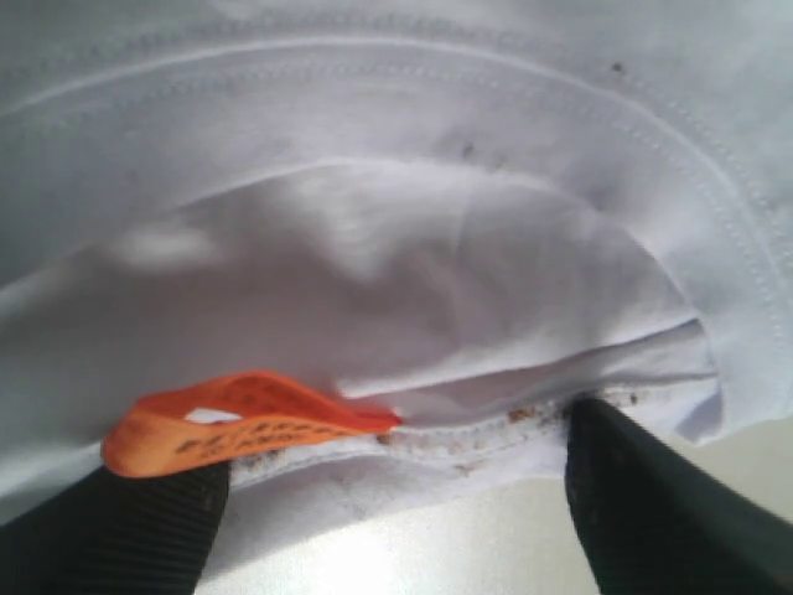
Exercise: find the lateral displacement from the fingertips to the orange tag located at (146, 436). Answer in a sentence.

The left-right offset of the orange tag located at (146, 436) with respect to the end effector is 3.7 cm to the left.

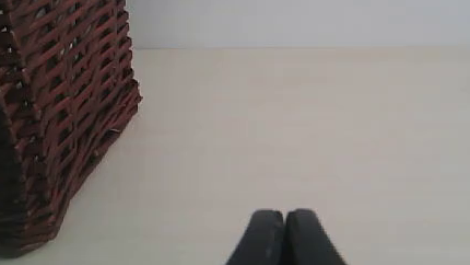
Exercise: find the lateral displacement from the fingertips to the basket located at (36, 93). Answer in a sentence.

The left-right offset of the basket located at (36, 93) with respect to the end effector is 15.5 cm to the left.

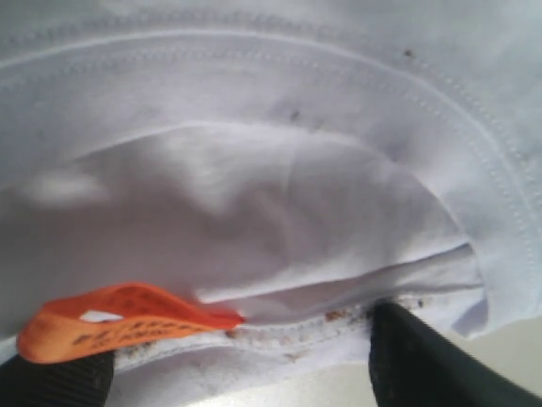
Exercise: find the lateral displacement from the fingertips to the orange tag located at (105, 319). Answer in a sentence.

The left-right offset of the orange tag located at (105, 319) with respect to the end effector is 3.0 cm to the left.

